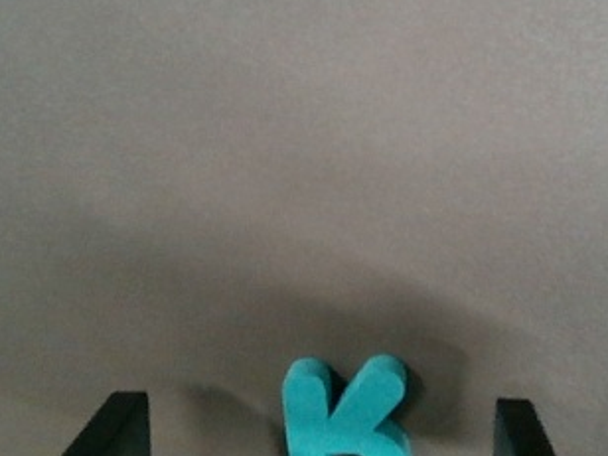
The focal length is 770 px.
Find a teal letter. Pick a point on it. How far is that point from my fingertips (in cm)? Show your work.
Where the fingertips would meet: pixel (321, 449), depth: about 16.4 cm
Teal letter: pixel (348, 449), depth: about 15.4 cm
Forward = object depth - fingertip depth = 15.4 - 16.4 = -1.0 cm
Right of the fingertips: about 0.6 cm
Down from the fingertips: about -0.4 cm
Straight-line distance = sqrt(forward^2 + right^2 + down^2) = sqrt((-1.0)^2 + 0.6^2 + (-0.4)^2) = 1.2 cm
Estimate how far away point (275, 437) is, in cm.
16.5
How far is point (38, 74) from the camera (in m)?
0.153
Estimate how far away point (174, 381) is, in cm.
16.4
